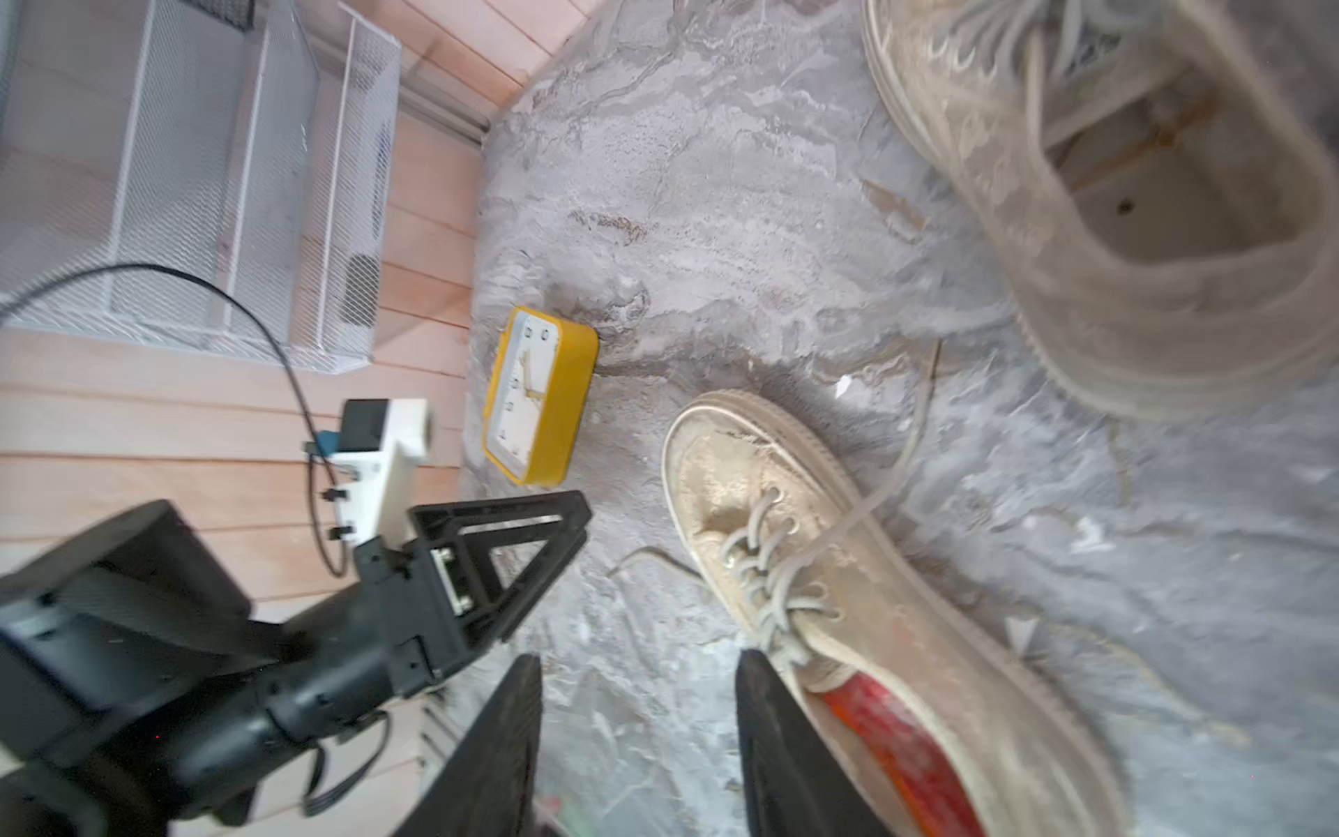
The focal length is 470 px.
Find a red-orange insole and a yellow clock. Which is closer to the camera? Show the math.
Red-orange insole: pixel (867, 707), depth ≈ 21.4 cm
Yellow clock: pixel (546, 350), depth ≈ 44.2 cm
Comparison: 21.4 < 44.2
Closer: red-orange insole
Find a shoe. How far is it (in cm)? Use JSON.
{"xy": [1146, 181], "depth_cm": 17.5}
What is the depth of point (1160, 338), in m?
0.147
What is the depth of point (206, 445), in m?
0.464
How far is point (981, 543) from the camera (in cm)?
21.6
